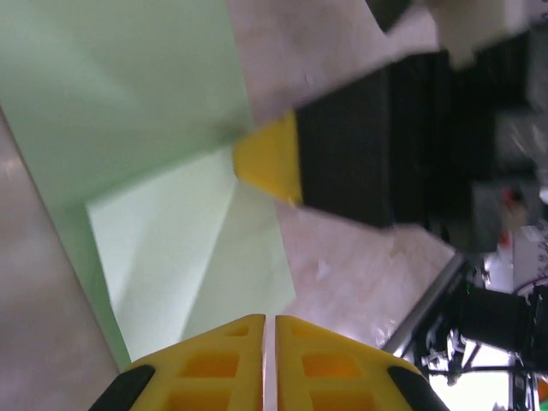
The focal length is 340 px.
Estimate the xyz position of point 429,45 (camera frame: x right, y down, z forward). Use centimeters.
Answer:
(14.9, -15.0, 30.9)

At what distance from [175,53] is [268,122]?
5.7 cm

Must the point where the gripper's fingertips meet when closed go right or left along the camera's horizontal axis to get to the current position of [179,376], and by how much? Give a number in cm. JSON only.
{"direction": "left", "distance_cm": 1.7}

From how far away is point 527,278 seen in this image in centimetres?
61.0

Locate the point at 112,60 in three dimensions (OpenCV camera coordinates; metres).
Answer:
(-0.056, -0.054, 0.121)

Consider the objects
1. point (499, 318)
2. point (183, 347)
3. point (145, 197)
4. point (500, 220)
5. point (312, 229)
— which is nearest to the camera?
point (183, 347)

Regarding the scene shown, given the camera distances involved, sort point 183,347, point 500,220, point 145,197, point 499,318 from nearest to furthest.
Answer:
1. point 183,347
2. point 500,220
3. point 145,197
4. point 499,318

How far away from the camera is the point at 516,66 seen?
9.0 centimetres

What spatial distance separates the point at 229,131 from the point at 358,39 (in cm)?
13.1

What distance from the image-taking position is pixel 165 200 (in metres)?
0.139

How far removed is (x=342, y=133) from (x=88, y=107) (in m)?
0.089

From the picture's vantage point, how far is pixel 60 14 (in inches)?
4.29

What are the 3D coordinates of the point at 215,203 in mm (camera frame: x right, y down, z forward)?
(-24, -2, 156)

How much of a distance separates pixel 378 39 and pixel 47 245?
24.7 centimetres

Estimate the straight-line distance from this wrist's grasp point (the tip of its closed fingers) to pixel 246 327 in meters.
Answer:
0.015

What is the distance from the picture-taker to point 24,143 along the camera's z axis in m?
0.105

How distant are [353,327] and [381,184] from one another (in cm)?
16.4

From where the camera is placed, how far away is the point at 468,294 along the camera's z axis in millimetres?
373

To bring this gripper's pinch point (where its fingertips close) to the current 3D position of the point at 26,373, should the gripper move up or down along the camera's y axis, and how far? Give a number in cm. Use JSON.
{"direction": "down", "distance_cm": 2.0}

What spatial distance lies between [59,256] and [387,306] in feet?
0.813

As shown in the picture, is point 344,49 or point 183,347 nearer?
point 183,347

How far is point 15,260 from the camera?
10.5cm

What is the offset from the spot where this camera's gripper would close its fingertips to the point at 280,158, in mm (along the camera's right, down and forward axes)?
(4, -53, 32)

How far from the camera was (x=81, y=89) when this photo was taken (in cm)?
11.5

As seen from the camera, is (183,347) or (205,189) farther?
(205,189)

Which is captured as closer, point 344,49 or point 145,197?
point 145,197

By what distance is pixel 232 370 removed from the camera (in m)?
0.071
